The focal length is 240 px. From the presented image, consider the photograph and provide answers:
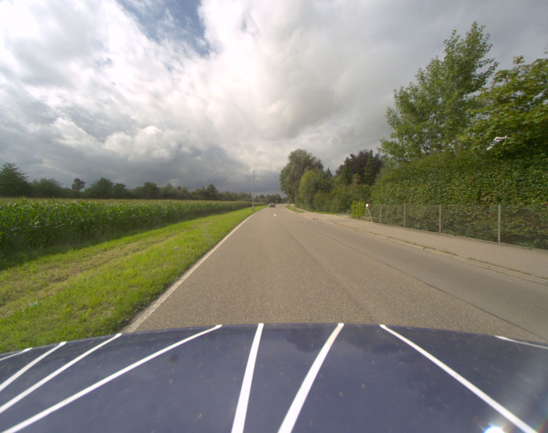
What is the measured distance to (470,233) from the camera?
9.29 meters

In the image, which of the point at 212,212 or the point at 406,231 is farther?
the point at 212,212

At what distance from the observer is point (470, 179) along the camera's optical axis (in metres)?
8.97

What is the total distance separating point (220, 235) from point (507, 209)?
10.7 metres

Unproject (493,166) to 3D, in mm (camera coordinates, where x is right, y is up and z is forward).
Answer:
(7169, 1671, 8112)

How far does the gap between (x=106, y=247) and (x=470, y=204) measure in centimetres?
1419

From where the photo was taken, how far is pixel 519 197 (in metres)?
7.43

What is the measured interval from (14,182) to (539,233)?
10816 cm

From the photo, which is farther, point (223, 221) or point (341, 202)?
point (341, 202)

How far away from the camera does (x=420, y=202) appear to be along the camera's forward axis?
465 inches

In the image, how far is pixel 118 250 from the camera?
29.7ft

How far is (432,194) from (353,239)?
13.8 ft

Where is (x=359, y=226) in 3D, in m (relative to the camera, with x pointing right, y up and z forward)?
(5.09, -0.57, 14.56)

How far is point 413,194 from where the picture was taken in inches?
478

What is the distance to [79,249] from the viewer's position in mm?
9481

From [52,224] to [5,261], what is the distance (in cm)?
247

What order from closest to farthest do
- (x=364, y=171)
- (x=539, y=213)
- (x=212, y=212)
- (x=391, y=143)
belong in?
1. (x=539, y=213)
2. (x=391, y=143)
3. (x=212, y=212)
4. (x=364, y=171)

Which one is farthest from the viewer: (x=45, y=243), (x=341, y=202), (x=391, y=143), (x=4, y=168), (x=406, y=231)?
(x=4, y=168)

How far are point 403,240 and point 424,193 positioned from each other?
3644 millimetres

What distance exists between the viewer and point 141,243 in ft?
34.4

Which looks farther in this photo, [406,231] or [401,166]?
[401,166]

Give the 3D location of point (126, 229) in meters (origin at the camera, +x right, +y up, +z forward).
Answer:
(-9.90, -0.84, 15.34)

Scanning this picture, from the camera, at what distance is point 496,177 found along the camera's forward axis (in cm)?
804
